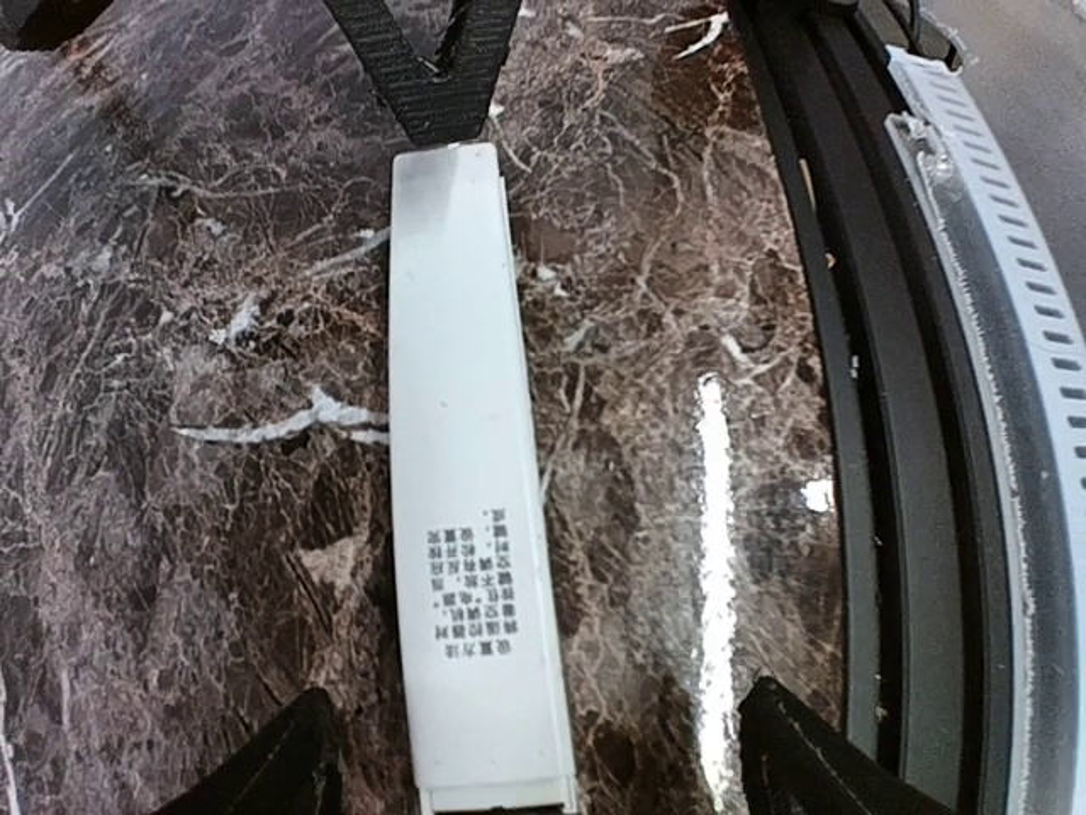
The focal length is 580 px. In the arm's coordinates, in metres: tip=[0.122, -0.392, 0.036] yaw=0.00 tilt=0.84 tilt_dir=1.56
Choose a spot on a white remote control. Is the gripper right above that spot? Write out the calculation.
White remote control: at (460, 391)
Where the gripper would land: (542, 717)
Offset right in the image ~ -0.016 m
Offset up in the image ~ 0.064 m
Image right, in the arm's axes = (cos(yaw), sin(yaw)) = (cos(0.00), sin(0.00)) = (1.000, 0.000)
Image up, in the arm's axes = (-sin(yaw), cos(yaw)) = (0.000, 1.000)
Move = offset right * image right + offset up * image up = -0.016 * (1.000, 0.000) + 0.064 * (0.000, 1.000) = (-0.016, 0.064) m
Goal = tip + move = (0.122, -0.392) + (-0.016, 0.064) = (0.106, -0.328) m
Distance to move = sqrt((-0.016)**2 + 0.064**2) = 0.066 m
Lined up (within 0.02 m)? 0.066 >= 0.02, so no
